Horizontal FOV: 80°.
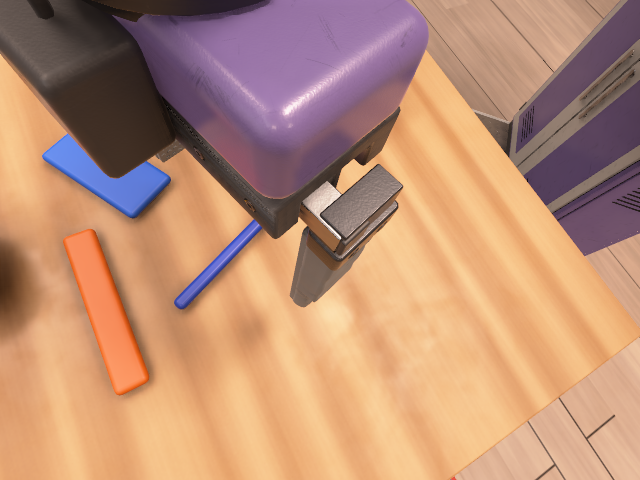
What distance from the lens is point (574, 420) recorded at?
3.653 ft

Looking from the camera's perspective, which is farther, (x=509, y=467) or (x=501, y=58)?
(x=501, y=58)

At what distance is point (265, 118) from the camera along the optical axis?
64 millimetres

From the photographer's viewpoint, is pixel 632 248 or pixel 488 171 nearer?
pixel 488 171

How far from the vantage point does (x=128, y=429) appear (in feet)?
0.783

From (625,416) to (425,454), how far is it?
128.4 centimetres

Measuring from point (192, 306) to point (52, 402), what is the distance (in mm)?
100

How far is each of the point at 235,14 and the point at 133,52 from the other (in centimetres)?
2.4

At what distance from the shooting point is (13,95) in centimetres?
31.4

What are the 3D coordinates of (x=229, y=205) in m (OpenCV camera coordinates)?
(-0.073, -0.028, 0.305)

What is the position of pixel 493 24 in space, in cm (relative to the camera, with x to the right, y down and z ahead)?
(79.3, -98.5, 172.9)

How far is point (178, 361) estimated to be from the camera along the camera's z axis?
25.7cm

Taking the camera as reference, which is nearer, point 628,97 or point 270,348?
point 270,348

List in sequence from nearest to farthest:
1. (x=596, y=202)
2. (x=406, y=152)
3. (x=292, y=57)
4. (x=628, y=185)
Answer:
(x=292, y=57) → (x=406, y=152) → (x=628, y=185) → (x=596, y=202)

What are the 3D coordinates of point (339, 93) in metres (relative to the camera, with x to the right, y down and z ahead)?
(0.004, -0.027, 0.069)

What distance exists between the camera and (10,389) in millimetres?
237

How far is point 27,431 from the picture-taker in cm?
23.1

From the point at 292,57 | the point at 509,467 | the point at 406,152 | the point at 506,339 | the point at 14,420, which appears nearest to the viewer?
the point at 292,57

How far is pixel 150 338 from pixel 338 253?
20.7 cm

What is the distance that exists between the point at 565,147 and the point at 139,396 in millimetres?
981

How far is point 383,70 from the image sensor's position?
2.89 inches

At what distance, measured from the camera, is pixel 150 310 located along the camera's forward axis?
26.7cm

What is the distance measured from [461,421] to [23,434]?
28.4 centimetres
